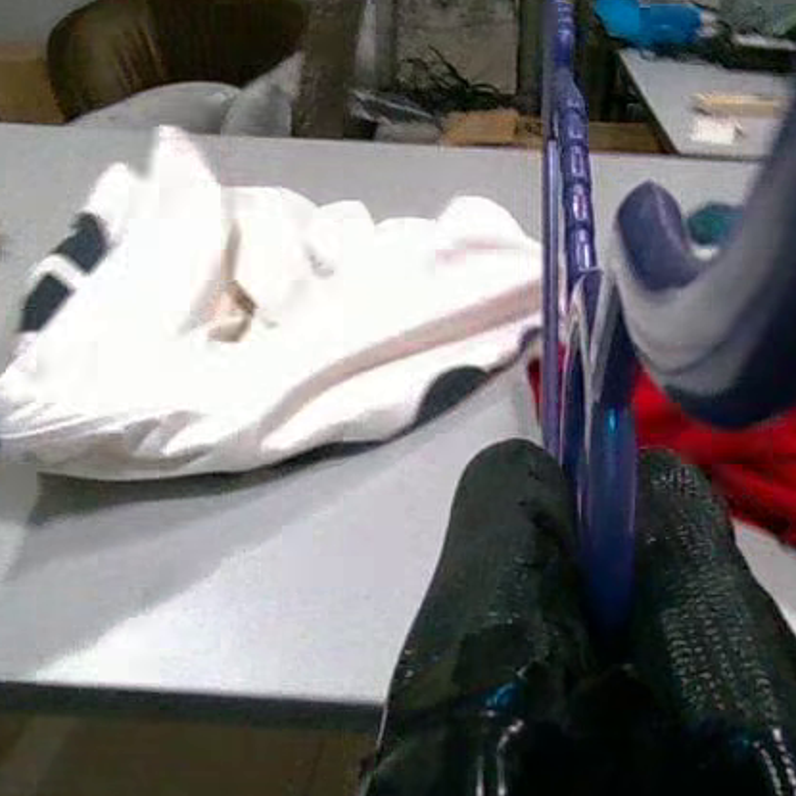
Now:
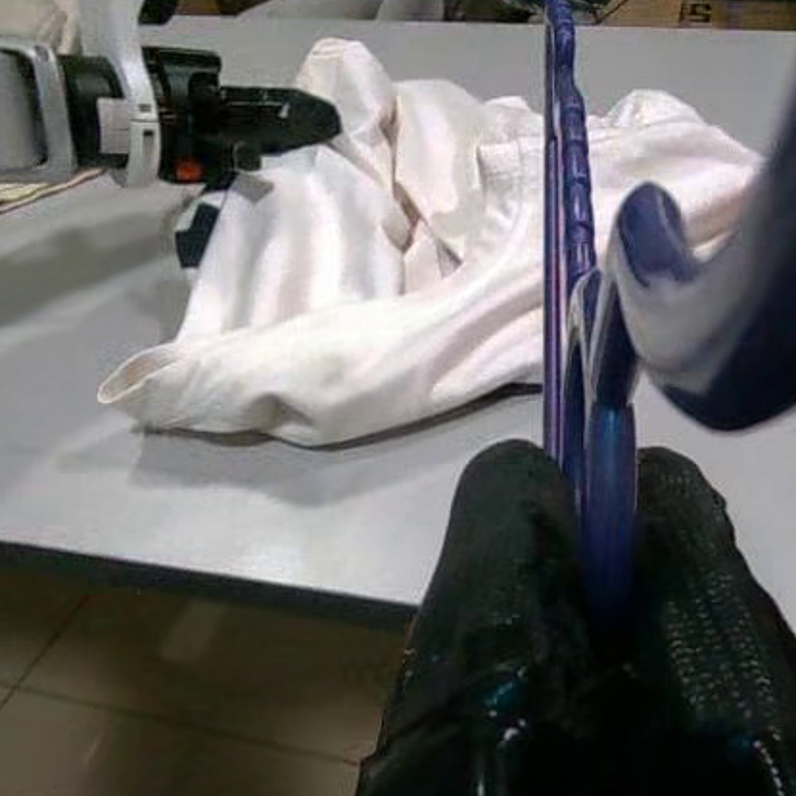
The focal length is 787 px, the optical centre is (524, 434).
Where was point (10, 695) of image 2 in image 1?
out of view
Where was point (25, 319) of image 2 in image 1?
out of view
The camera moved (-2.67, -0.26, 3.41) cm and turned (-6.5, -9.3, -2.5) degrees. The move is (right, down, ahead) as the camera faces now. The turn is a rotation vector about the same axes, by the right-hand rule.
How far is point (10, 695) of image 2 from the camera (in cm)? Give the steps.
Same point in image 1: out of view, so can't triangulate
Depth by eye ≈ 102.1 cm
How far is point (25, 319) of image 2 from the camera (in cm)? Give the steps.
Same point in image 1: out of view, so can't triangulate
Depth by eye ≈ 36.7 cm
